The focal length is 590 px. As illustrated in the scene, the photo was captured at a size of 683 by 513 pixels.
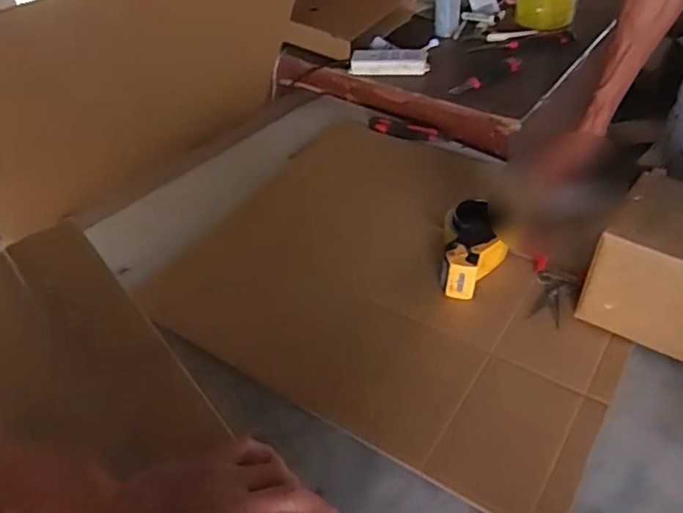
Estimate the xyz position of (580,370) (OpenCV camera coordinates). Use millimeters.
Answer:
(299, 143, 736)

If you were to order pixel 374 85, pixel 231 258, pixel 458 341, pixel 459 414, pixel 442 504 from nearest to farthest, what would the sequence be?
pixel 442 504, pixel 459 414, pixel 458 341, pixel 231 258, pixel 374 85

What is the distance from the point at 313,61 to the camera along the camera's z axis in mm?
1285

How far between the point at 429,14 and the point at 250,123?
1.623 feet

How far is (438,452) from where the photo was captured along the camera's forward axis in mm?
671

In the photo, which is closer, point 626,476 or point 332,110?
point 626,476

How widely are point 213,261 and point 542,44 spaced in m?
0.814

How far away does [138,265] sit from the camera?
931 millimetres

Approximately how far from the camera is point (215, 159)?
1.186m

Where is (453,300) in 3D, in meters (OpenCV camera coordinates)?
(0.159, 0.063, 0.833)

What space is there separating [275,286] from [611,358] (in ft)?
1.745

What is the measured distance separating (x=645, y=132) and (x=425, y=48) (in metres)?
1.367

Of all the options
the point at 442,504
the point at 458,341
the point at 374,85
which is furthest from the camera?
the point at 374,85

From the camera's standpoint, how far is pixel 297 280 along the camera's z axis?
1.012m

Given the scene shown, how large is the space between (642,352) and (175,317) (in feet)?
2.313

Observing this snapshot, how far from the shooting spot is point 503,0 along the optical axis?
1396 mm

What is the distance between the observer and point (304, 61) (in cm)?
129.5

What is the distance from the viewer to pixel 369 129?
1176mm

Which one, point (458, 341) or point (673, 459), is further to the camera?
point (458, 341)

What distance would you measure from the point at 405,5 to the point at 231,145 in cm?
50.0

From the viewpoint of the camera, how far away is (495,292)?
33.16 inches

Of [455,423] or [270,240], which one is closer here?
[455,423]

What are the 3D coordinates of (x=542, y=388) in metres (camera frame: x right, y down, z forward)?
(0.247, 0.163, 0.721)
